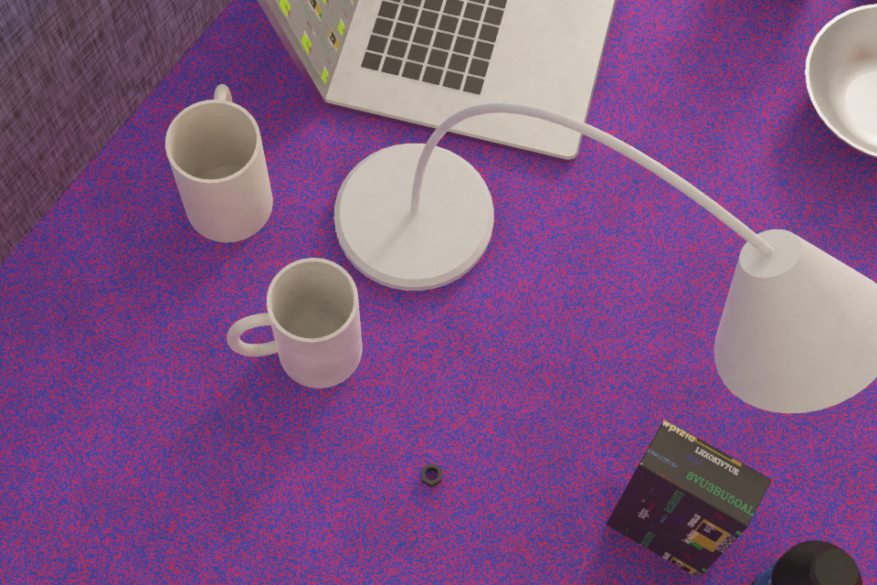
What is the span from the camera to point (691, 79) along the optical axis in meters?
1.28

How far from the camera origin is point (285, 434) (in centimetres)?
114.6

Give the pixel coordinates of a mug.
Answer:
(309,313)

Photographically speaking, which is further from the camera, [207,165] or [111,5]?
[111,5]

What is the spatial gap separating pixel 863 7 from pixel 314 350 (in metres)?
0.59

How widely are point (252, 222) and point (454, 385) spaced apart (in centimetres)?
22.1

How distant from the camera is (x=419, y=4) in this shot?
129.5 cm

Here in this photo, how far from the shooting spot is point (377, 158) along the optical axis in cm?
122.6

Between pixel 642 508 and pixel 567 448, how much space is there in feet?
0.40

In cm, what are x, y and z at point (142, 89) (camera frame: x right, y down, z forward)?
(-31.9, -21.9, 151.1)

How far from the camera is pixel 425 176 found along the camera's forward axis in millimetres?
1220

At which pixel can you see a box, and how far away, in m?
[688,500], 0.967 m

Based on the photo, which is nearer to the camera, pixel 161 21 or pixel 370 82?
pixel 370 82

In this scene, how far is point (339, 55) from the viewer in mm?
1271

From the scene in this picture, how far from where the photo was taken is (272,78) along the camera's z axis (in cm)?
127.6

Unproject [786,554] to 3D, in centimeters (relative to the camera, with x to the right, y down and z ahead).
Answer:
(25.1, 18.9, 101.3)

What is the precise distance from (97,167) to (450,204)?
1.030 ft

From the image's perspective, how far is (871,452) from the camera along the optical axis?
1.15 metres
